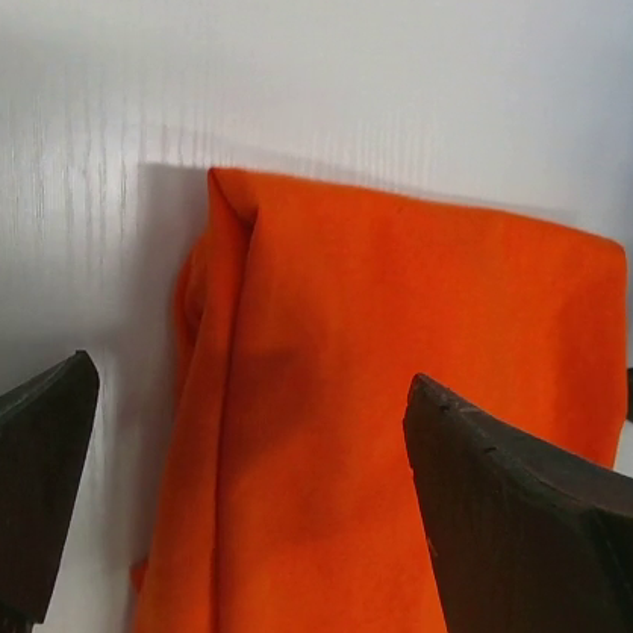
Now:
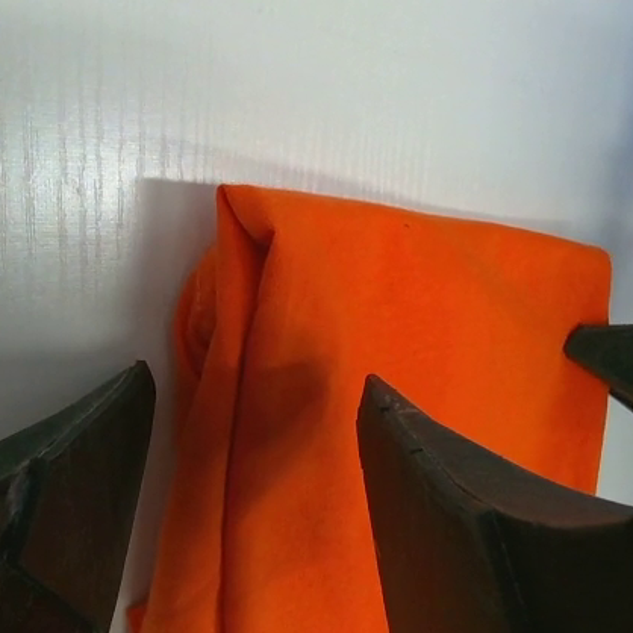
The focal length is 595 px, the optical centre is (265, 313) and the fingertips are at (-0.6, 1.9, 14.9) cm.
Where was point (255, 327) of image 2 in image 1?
[243, 303]
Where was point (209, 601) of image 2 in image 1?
[204, 563]
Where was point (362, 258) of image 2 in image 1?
[355, 239]
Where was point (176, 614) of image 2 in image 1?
[173, 573]
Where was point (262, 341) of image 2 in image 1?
[250, 316]
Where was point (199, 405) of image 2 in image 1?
[192, 376]
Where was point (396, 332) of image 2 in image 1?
[390, 312]
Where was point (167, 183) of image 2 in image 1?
[167, 168]
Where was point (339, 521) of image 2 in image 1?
[333, 490]
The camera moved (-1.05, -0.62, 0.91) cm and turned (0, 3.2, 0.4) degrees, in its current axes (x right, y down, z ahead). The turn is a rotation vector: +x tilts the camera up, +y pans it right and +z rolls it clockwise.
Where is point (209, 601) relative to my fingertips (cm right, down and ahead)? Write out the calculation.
Same point in image 1: (204, 563)
Lens distortion: small
Corrected for the turn = (204, 563) rotated by (0, -3.2, -0.4) degrees = (172, 565)
Parallax in x = 172 - 209 = -37 px
Pixels from centre = 172 - 265 = -93 px
Depth = (focal length · move right - pixels from centre · move ahead) / parallax = (595 · (-1.05) - (-93) · 0.91) / (-37) = (-624.75 - (-84.63)) / (-37) = -540.12 / (-37) = 14.6 cm
Right of the camera = (x - centre x) · depth / focal length = (209 - 265) · 14.6 / 595 = -1.4 cm
Down from the camera = (y - centre y) · depth / focal length = (601 - 313) · 14.6 / 595 = 7.1 cm
From the fingertips = (right, down, depth) - fingertips = (-1.4, 7.1, 14.6) - (-0.6, 1.9, 14.9) = (-0.8, 5.2, -0.3) cm
Between the fingers? no
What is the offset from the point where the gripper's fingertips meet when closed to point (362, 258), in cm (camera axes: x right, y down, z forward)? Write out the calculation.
Same point in image 1: (355, 239)
Lens distortion: small
Corrected for the turn = (355, 239) rotated by (0, -3.2, -0.4) degrees = (321, 239)
Parallax in x = 321 - 362 = -41 px
Pixels from centre = 321 - 265 = 56 px
Depth = (focal length · move right - pixels from centre · move ahead) / parallax = (595 · (-1.05) - 56 · 0.91) / (-41) = (-624.75 - 50.96) / (-41) = -675.71 / (-41) = 16.5 cm
Right of the camera = (x - centre x) · depth / focal length = (362 - 265) · 16.5 / 595 = 2.7 cm
Down from the camera = (y - centre y) · depth / focal length = (258 - 313) · 16.5 / 595 = -1.5 cm
From the fingertips = (right, down, depth) - fingertips = (2.7, -1.5, 16.5) - (-0.6, 1.9, 14.9) = (3.3, -3.4, 1.6) cm
Between the fingers? no
